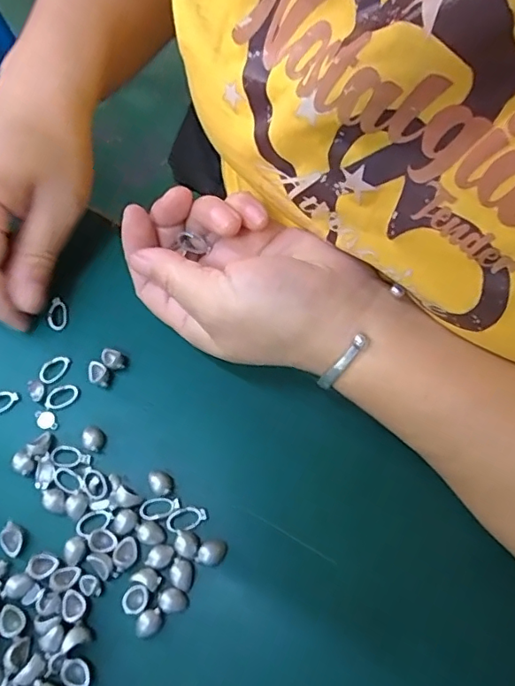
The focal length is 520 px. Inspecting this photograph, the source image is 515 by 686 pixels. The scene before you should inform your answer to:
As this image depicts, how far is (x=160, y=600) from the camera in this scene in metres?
0.221

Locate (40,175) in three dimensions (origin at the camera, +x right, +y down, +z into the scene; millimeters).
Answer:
(-101, -78, 245)

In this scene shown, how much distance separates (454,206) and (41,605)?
0.228 m

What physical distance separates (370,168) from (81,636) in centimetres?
21.8

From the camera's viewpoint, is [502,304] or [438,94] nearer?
[438,94]

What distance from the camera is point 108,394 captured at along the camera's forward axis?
0.263 m

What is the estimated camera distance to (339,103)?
7.01 inches

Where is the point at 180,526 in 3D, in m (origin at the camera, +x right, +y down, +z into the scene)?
(-0.035, 0.082, 0.234)

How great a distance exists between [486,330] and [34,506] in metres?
0.210

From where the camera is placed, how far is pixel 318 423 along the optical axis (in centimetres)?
24.5

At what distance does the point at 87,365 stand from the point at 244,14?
17.5cm

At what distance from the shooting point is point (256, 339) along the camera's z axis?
0.218m

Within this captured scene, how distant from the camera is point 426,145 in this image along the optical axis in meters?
0.176

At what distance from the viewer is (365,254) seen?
21.2 centimetres

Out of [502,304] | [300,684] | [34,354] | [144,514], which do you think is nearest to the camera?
[502,304]

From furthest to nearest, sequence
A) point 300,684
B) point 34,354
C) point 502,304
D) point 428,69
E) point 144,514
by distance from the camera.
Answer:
point 34,354, point 144,514, point 300,684, point 502,304, point 428,69

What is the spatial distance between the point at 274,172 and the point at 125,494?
158 millimetres

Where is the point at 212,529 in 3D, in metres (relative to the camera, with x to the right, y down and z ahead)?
(-0.020, 0.083, 0.235)

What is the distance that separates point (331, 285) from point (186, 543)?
12.8 cm

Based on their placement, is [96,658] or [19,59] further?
[19,59]

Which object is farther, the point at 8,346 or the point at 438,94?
the point at 8,346

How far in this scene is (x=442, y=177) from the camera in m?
0.178

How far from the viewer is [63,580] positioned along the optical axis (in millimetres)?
225
